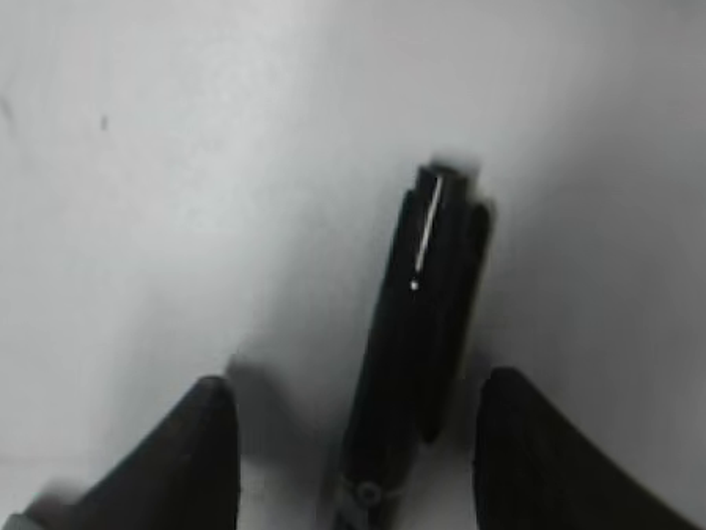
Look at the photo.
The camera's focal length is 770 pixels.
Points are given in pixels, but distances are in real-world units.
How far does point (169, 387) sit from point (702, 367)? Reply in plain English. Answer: Straight line: 0.081 metres.
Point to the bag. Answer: No bag in view, so I can't say.
